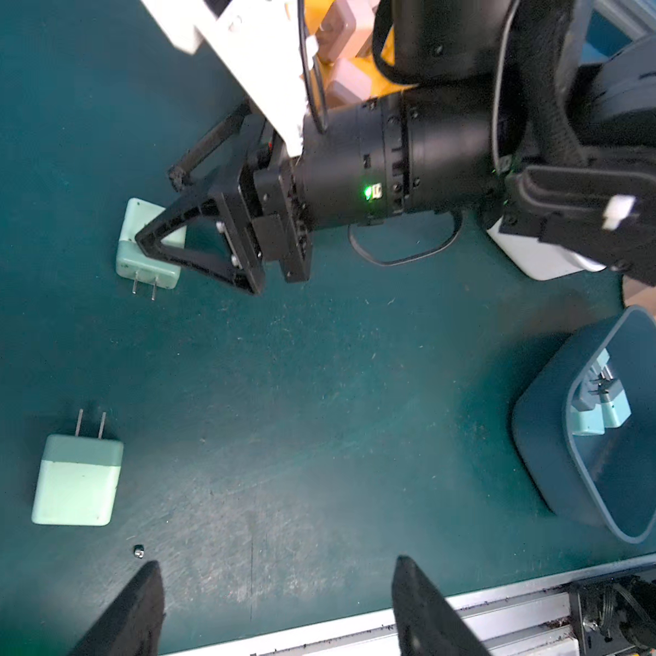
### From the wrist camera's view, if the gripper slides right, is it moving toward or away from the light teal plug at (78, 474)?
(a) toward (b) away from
(b) away from

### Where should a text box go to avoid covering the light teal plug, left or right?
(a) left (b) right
(b) right

